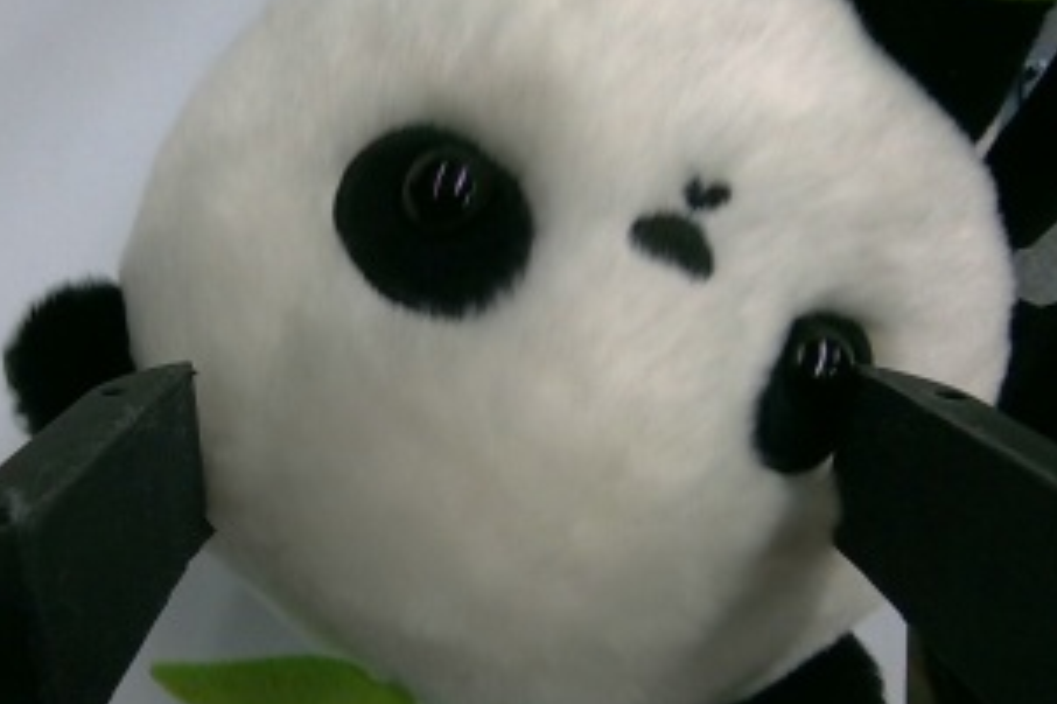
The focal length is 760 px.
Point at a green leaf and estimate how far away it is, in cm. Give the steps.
Location: (292, 695)
Edges: (176, 696), (390, 696)
Size in pixels = 390 − 176 = 214 px
Real size ≈ 4.3 cm
Depth = focal length × real size ÷ size in pixels = 760 × 4.3 ÷ 214 = 15.3 cm
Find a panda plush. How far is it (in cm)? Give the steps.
Location: (558, 162)
Edges: (228, 54), (839, 511)
Size in pixels = √((839 − 228)² + (511 − 54)²) = 763 px
Real size ≈ 9.5 cm
Depth = focal length × real size ÷ size in pixels = 760 × 9.5 ÷ 763 = 9.5 cm
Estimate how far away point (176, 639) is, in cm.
15.7
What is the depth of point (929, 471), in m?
0.076
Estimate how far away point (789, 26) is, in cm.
9.4
